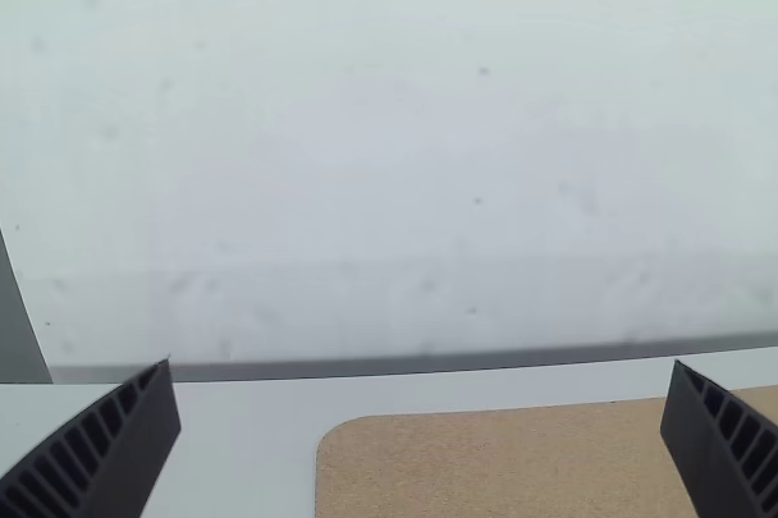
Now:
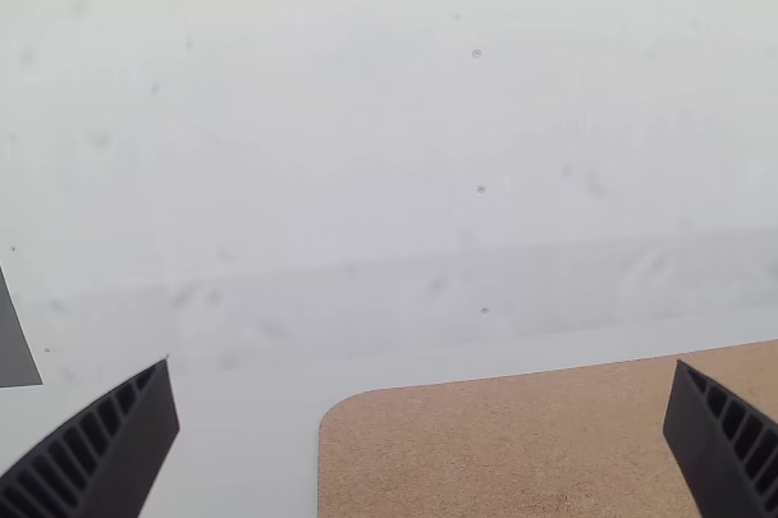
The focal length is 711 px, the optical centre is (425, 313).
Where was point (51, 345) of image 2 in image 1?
[50, 319]
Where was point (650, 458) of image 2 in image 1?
[613, 504]
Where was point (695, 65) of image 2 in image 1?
[698, 96]
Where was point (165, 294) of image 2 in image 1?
[164, 279]
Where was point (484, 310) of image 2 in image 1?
[470, 310]
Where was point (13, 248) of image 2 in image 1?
[16, 227]
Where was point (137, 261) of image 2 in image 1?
[139, 246]
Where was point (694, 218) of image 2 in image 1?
[680, 238]
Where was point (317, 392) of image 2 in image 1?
[315, 414]
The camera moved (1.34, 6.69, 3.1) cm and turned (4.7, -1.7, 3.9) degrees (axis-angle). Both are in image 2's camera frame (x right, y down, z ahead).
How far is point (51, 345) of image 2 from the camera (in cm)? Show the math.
Same point in image 1: (50, 319)
Lens distortion: too large to triangulate
Estimated depth ≈ 78.5 cm
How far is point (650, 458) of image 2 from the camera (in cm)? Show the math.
Same point in image 1: (613, 504)
Lens distortion: too large to triangulate
Estimated depth ≈ 39.3 cm
